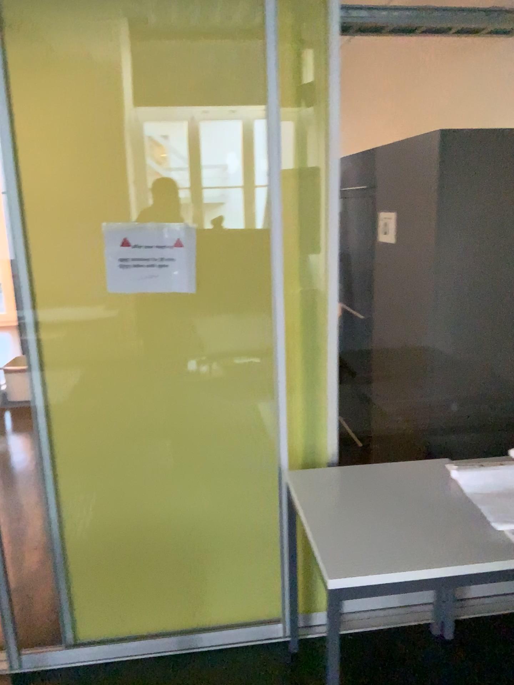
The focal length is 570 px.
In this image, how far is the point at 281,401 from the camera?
6.60 feet

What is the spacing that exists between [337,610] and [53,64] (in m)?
1.88

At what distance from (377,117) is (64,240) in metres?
3.17

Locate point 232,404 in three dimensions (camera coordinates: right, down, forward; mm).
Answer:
(-82, 247, 2041)

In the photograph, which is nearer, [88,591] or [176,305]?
[176,305]

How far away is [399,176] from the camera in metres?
2.47

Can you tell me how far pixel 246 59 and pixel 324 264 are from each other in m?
0.70

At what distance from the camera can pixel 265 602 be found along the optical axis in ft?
7.37

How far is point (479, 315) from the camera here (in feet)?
7.45

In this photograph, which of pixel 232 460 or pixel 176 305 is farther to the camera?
pixel 232 460

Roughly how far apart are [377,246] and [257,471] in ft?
4.17

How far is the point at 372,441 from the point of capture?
116 inches

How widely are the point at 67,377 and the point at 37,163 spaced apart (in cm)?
70

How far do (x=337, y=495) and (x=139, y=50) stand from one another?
59.3 inches

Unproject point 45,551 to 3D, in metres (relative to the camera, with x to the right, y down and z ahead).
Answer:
(-0.98, 1.01, 2.68)

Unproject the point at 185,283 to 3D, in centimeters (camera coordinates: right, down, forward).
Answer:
(-24, -17, 191)

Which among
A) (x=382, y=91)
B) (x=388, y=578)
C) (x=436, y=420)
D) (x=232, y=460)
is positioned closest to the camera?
(x=388, y=578)

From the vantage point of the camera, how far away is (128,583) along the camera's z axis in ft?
7.05

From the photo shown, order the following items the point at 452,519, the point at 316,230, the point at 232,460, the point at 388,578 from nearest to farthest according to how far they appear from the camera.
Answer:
the point at 388,578, the point at 452,519, the point at 316,230, the point at 232,460

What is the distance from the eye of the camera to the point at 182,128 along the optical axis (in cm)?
181

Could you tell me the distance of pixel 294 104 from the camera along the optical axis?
1.85 meters

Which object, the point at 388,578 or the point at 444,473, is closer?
the point at 388,578

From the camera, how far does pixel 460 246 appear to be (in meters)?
2.19
